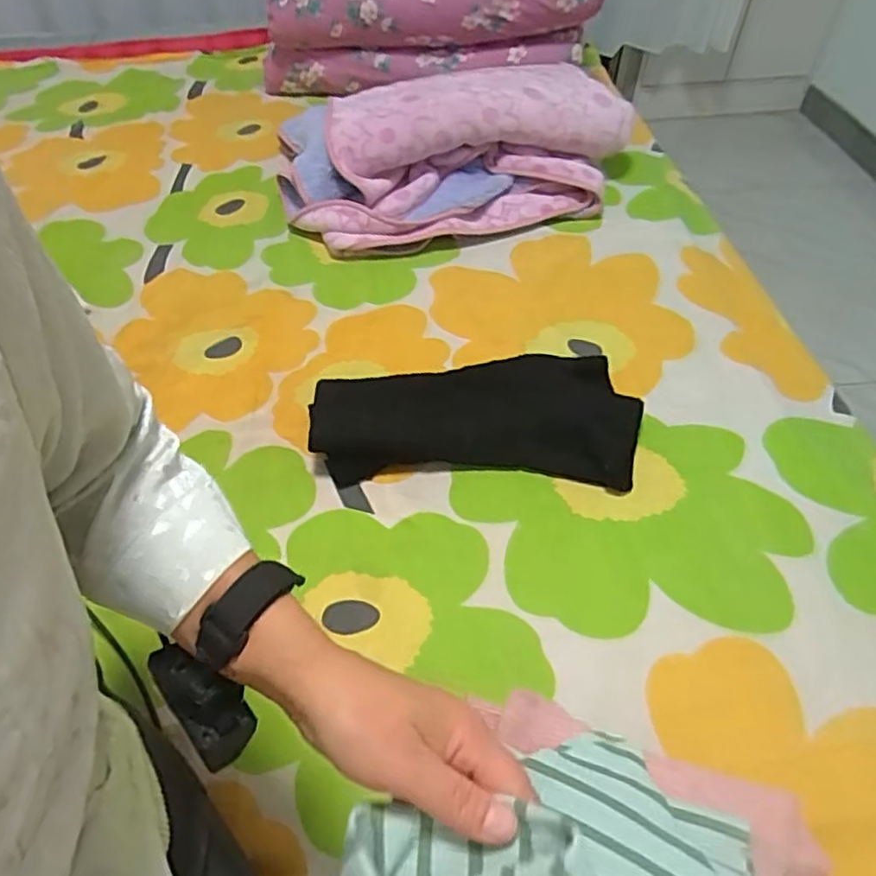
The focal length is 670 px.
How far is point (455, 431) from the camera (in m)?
0.745
